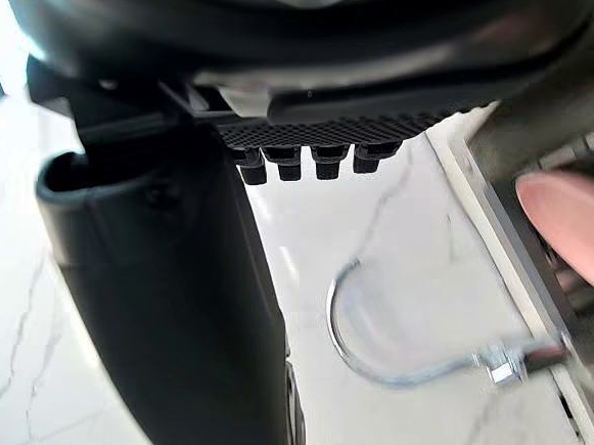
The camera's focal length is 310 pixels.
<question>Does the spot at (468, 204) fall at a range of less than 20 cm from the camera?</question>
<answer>no</answer>
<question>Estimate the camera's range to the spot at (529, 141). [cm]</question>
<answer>37 cm</answer>
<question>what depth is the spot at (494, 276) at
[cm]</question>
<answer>51 cm</answer>
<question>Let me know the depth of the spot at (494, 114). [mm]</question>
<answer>333 mm</answer>
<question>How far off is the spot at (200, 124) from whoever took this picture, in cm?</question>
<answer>6 cm</answer>
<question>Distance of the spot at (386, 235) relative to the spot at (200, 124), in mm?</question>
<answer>536 mm</answer>
